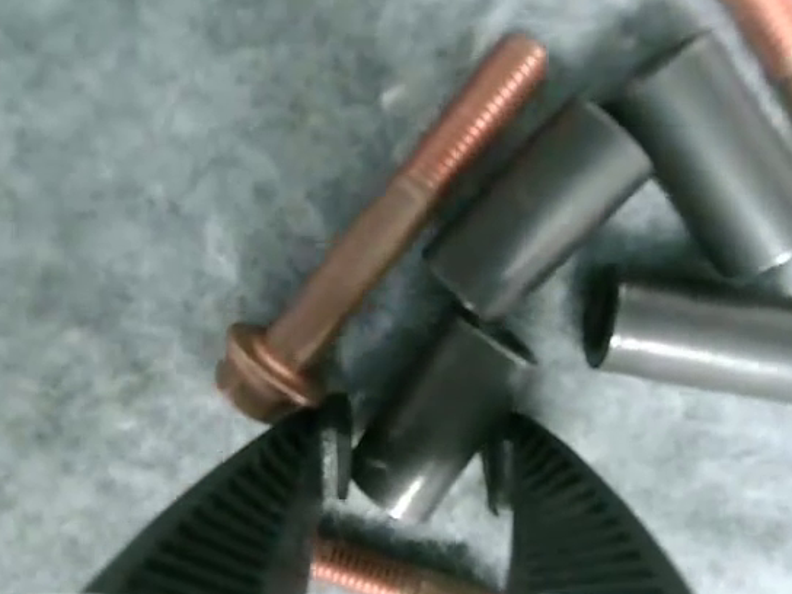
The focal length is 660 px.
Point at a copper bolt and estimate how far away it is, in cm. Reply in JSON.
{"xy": [267, 376], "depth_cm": 10.1}
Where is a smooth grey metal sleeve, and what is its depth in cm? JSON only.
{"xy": [581, 166], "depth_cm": 8.6}
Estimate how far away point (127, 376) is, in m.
0.11
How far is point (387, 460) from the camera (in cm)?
10.3
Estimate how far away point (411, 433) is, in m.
0.10
